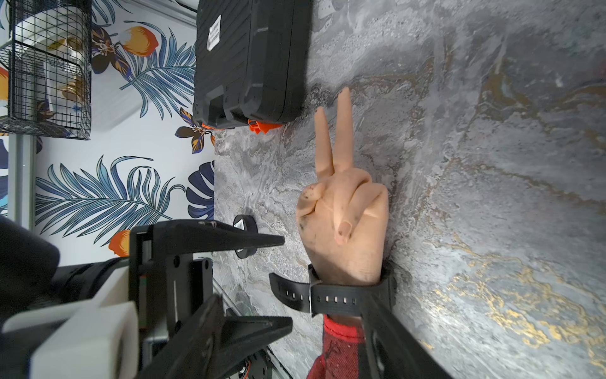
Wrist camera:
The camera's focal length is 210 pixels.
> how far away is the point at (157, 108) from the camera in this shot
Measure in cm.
Maybe 62.0 cm.
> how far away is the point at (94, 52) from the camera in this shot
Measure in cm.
Maybe 53.1 cm.
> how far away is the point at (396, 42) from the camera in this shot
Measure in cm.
Maybe 20.2 cm.
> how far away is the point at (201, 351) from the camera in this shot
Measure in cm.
Maybe 7.5 cm.
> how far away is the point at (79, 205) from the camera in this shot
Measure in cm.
Maybe 53.4 cm.
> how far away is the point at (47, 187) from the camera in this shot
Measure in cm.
Maybe 49.7 cm.
